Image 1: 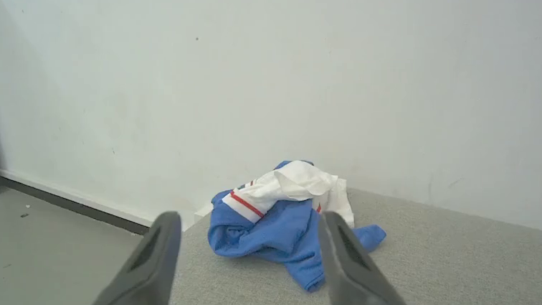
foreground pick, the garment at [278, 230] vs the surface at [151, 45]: The garment at [278, 230]
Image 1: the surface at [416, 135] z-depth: 65.7 centimeters
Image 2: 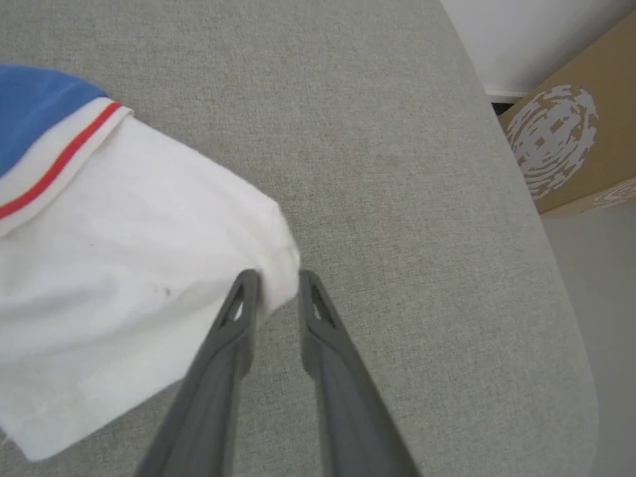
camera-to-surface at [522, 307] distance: 21.9 centimeters
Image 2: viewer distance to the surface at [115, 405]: 11.4 centimeters
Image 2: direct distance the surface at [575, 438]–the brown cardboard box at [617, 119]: 57.5 centimeters
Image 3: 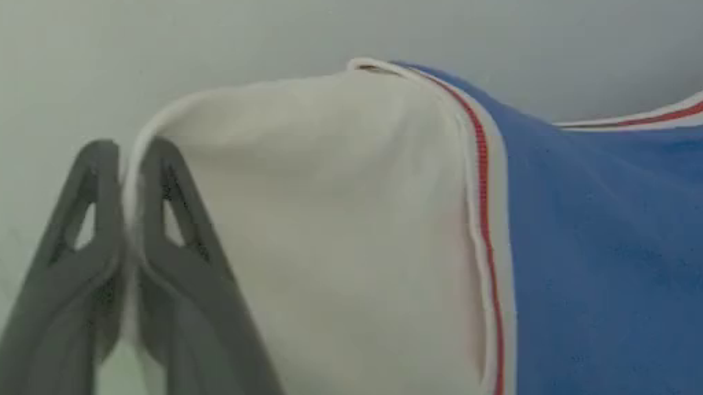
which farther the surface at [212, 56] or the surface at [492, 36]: The surface at [492, 36]
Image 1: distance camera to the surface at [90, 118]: 101.9 centimeters
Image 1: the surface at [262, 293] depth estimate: 33.3 centimeters
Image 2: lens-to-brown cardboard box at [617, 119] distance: 56.5 centimeters
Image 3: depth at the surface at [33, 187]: 31.0 centimeters
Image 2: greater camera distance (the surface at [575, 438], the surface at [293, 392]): The surface at [575, 438]
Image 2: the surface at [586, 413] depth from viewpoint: 21.5 centimeters
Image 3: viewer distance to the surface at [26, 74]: 27.0 centimeters
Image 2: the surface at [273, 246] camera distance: 12.7 centimeters
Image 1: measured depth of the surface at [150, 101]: 90.3 centimeters
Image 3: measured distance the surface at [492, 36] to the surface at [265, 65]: 11.2 centimeters
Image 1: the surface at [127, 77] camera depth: 91.1 centimeters
